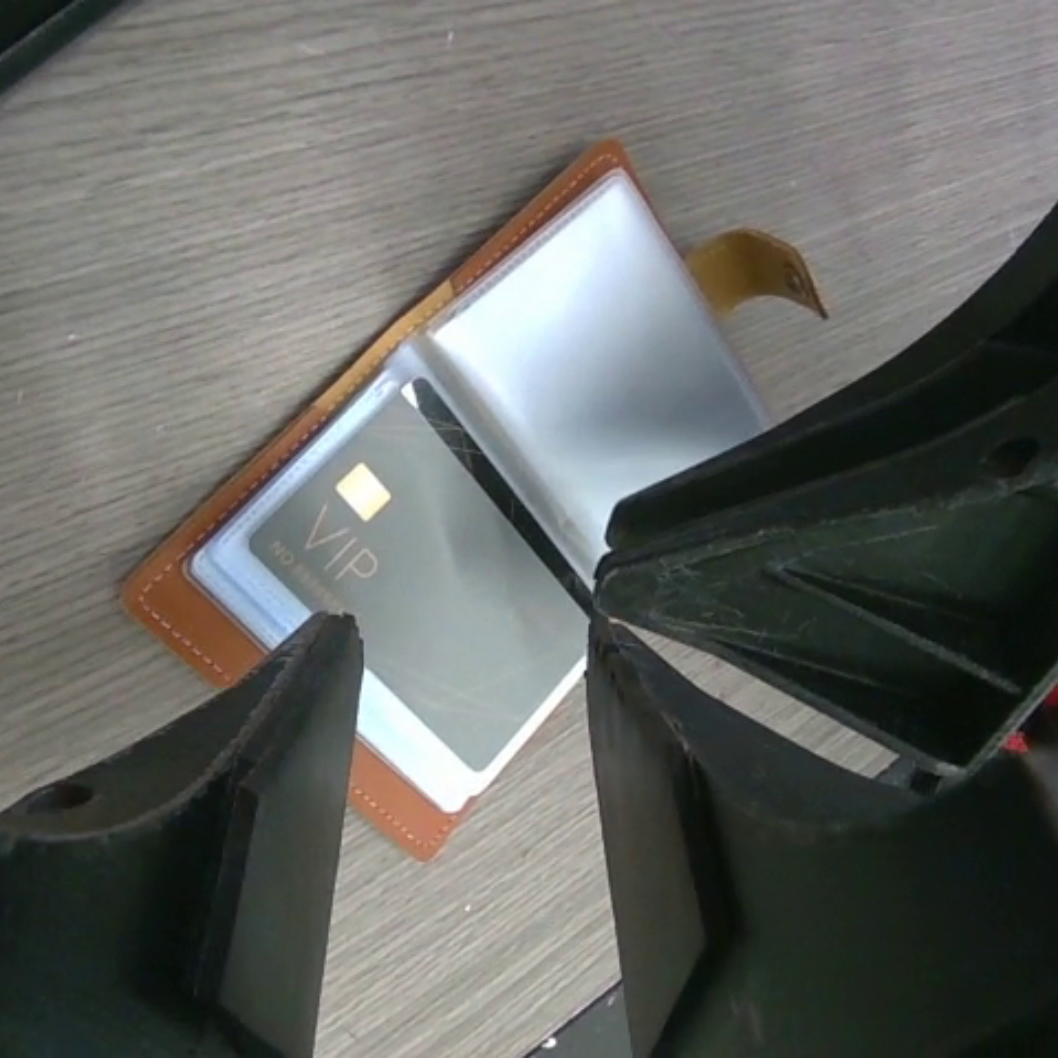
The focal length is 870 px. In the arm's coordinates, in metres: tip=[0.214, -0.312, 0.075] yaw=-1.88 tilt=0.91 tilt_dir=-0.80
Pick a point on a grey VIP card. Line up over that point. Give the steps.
Grey VIP card: at (386, 538)
Spot straight below the gripper: (350, 594)
Error right in the image ≈ 0.009 m
Error up in the image ≈ 0.012 m
Image right, in the arm's axes = (cos(yaw), sin(yaw)) = (cos(-1.88), sin(-1.88)) = (-0.304, -0.953)
Image up, in the arm's axes = (-sin(yaw), cos(yaw)) = (0.953, -0.304)
Move = error right × image right + error up × image up = 0.009 × (-0.304, -0.953) + 0.012 × (0.953, -0.304) = (0.009, -0.012) m
New position = tip + move = (0.214, -0.312) + (0.009, -0.012) = (0.223, -0.324) m
Distance to move = √(0.009² + (-0.012)²) = 0.015 m
Lined up before moving (within 0.02 m)? 0.015 < 0.02, so yes
